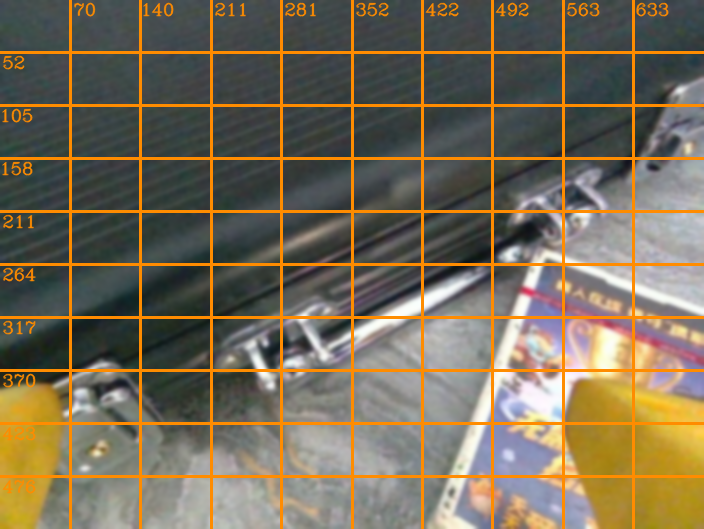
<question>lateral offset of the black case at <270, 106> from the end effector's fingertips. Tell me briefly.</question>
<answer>About 0.4 inches to the left.</answer>
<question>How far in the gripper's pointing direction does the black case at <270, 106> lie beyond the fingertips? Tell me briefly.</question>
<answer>2.7 inches more.</answer>
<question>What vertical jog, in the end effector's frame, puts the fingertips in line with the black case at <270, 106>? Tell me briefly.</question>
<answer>Roughly 1.6 inches up.</answer>
